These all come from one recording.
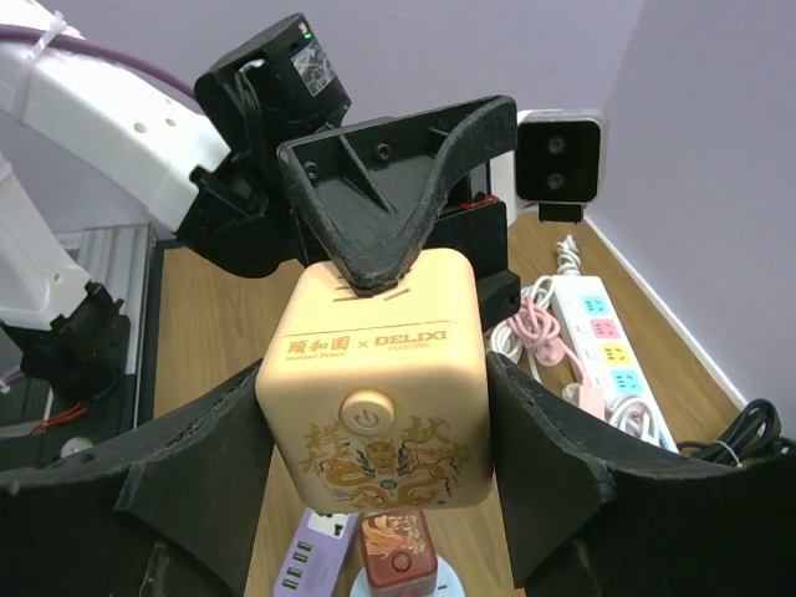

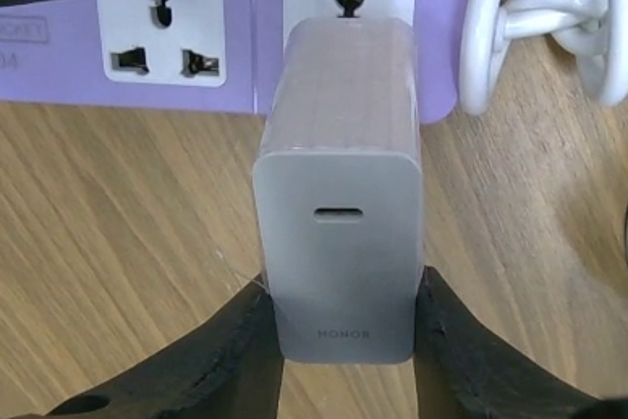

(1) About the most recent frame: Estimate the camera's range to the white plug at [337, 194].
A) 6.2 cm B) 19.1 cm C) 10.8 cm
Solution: C) 10.8 cm
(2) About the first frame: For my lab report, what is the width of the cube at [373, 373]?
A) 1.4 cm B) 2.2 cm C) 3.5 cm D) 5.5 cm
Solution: D) 5.5 cm
